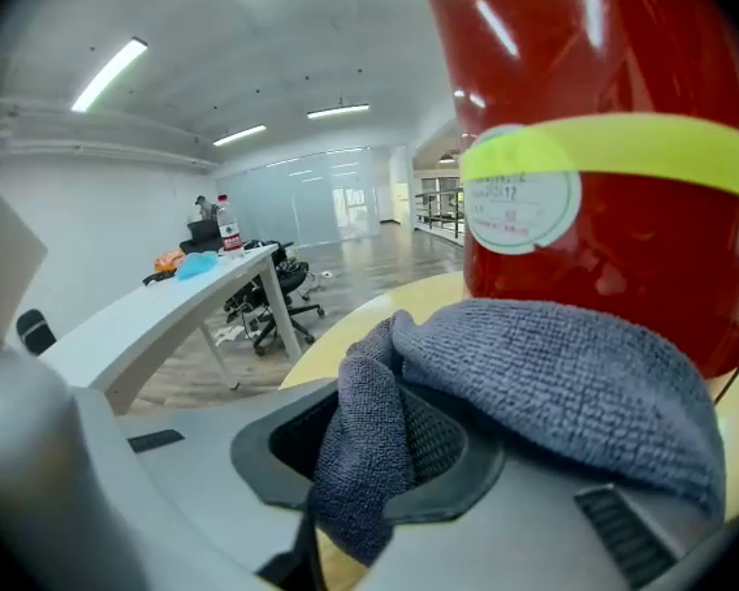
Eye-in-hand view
Measured from the camera, the surface at (441,263) is 2.53 m away.
The surface at (232,223) is at a depth of 0.58 m.
The surface at (311,190) is farther from the camera than the surface at (262,356) by 3.28 m.
From the surface at (418,236) to the surface at (441,263) it is 2.08 m.
Along the camera's viewing axis, the surface at (242,181) is 4.25 m out.
